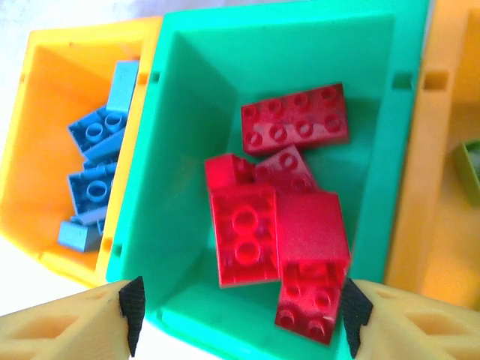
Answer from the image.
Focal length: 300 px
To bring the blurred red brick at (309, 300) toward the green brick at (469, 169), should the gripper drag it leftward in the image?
no
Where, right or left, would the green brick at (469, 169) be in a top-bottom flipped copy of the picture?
right
